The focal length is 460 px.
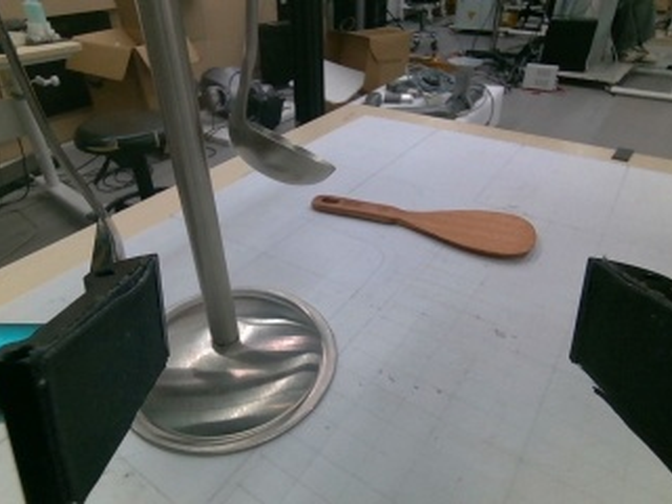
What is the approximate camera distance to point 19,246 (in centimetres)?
158.7

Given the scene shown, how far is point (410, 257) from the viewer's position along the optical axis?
412 mm

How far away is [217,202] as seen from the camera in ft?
1.64

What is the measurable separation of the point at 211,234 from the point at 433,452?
0.17 metres

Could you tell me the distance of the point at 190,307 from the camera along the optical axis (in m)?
0.34

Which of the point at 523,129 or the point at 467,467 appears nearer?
the point at 467,467

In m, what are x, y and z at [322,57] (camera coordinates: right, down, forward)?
(-0.047, -0.649, 1.518)

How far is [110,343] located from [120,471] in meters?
0.22

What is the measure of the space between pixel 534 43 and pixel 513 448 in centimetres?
390.3

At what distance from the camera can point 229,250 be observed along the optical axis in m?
0.42

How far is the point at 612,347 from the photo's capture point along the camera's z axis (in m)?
0.08

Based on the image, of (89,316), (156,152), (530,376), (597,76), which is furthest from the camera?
(597,76)

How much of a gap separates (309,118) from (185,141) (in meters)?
1.43

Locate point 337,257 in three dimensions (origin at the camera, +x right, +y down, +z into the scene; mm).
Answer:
(1, 5, 413)

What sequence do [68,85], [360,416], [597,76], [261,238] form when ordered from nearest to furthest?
[360,416]
[261,238]
[68,85]
[597,76]

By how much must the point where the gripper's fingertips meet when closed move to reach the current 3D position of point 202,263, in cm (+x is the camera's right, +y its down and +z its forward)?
(-8.4, -0.1, 14.9)

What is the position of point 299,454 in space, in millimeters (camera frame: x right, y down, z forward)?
(-21, 113, 254)

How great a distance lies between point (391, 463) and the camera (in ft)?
0.82

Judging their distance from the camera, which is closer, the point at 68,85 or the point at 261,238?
the point at 261,238

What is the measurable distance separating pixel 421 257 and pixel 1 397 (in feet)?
1.24

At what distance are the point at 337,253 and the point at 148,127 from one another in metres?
1.12

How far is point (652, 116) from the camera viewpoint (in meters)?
2.68

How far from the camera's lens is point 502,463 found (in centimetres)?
25.0

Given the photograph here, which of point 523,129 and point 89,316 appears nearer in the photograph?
point 89,316

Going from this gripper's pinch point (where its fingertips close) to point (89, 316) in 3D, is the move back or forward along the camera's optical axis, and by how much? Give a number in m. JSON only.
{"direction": "back", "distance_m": 0.049}

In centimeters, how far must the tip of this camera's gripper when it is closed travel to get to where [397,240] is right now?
32.7

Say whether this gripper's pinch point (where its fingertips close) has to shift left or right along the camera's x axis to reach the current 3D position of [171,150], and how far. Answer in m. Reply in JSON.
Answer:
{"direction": "left", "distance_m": 0.089}
